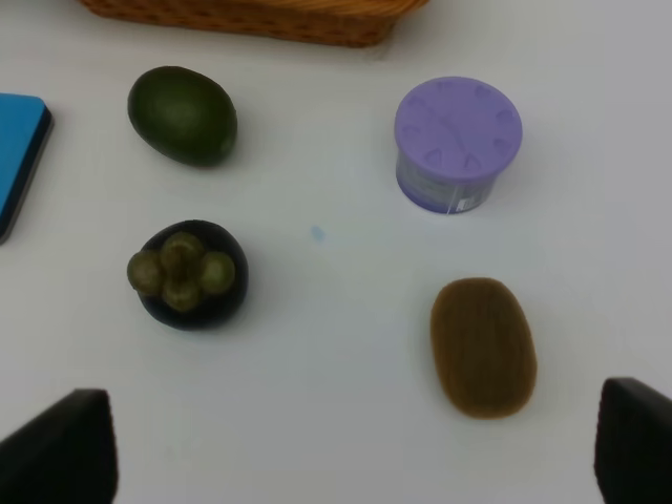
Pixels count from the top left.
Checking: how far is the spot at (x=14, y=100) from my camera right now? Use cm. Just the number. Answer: 43.6
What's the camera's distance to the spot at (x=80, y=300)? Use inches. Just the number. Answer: 15.3
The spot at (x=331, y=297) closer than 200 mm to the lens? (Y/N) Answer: N
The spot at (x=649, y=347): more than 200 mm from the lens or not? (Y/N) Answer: Y
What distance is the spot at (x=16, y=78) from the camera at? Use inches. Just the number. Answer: 18.3
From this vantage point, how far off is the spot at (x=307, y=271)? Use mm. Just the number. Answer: 403
